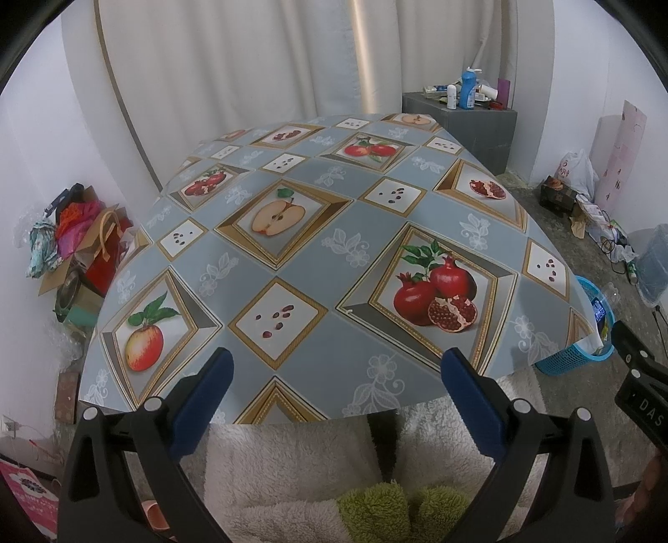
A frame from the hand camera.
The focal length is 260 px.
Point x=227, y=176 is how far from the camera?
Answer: 396 millimeters
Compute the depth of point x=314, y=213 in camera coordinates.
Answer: 298 millimeters
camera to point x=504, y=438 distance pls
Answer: 51 millimeters
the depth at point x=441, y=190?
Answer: 302 millimeters
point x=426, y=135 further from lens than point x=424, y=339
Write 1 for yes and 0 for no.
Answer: 1
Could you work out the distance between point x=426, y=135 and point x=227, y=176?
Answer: 378 millimeters
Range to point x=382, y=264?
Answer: 241 millimeters
